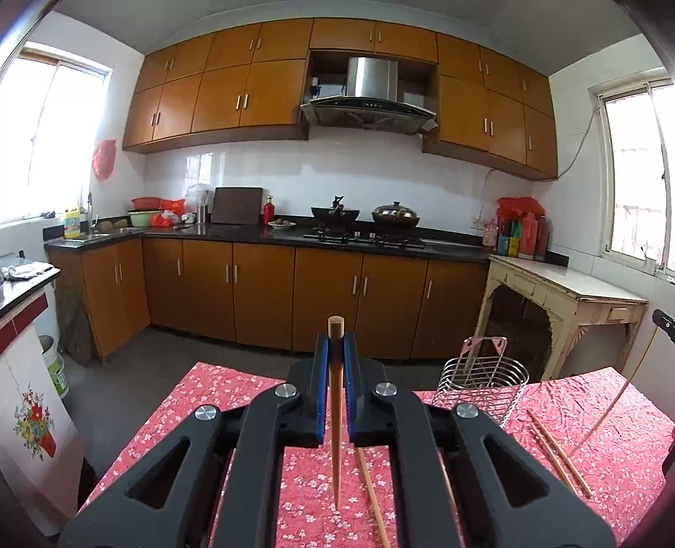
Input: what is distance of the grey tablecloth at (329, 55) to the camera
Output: Not visible
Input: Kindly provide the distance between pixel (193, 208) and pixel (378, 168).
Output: About 4.9 feet
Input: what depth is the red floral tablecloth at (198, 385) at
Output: About 1.3 feet
